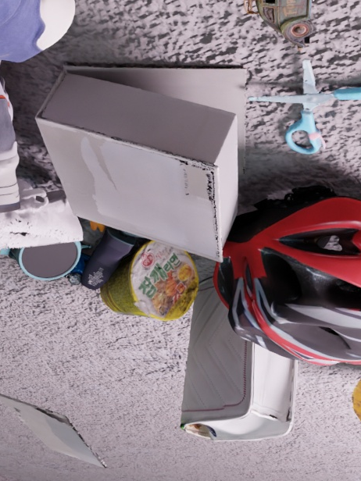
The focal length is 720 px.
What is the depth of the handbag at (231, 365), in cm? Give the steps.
Endpoints: (210, 280), (210, 439)
Real size ≈ 20.2 cm
Size in pixels = 439 − 280 = 159 px
Distance from the camera = focal length × real size / size in pixels = 720 × 20.2 / 159 = 91.5 cm
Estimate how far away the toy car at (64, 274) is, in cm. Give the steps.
Endpoints: (12, 254), (88, 259)
Real size ≈ 9.8 cm
Size in pixels = √((88 − 12)² + (259 − 254)²) = 76 px
Distance from the camera = focal length × real size / size in pixels = 720 × 9.8 / 76 = 92.8 cm
